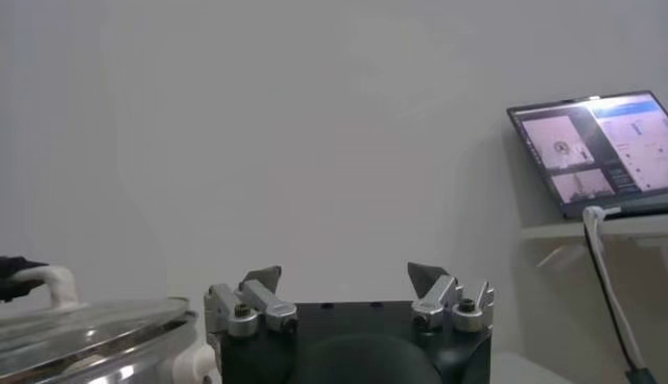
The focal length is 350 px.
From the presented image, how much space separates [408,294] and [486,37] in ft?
1.995

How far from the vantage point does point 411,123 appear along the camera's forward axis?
735mm

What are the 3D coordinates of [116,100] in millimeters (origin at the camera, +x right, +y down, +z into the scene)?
(-421, -186, 652)

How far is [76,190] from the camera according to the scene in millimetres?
624

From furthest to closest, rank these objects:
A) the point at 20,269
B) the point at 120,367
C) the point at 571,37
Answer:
the point at 571,37 → the point at 20,269 → the point at 120,367

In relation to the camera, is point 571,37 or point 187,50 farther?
point 571,37

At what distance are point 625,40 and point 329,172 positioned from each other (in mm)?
815

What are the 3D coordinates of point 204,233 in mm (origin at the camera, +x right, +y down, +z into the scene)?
(-250, 67, 649)

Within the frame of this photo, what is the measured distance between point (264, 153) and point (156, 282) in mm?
312

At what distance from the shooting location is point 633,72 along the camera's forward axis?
2.722ft

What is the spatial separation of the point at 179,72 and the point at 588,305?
0.986 m

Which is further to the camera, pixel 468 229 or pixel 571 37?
pixel 571 37

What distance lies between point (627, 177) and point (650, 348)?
365 millimetres

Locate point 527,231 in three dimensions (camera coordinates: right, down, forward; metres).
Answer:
(0.394, 0.068, 0.704)

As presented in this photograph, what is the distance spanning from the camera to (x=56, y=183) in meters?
0.621

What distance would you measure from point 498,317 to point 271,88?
2.182ft

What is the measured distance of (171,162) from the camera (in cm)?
65.4

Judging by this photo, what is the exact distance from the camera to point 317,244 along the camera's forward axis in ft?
2.220

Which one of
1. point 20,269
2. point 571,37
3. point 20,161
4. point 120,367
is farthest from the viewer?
point 571,37

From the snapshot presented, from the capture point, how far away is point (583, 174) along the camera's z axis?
0.674m

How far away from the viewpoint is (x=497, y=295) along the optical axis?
0.716 meters

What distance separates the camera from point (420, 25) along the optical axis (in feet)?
2.508

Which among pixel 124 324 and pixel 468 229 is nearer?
pixel 124 324
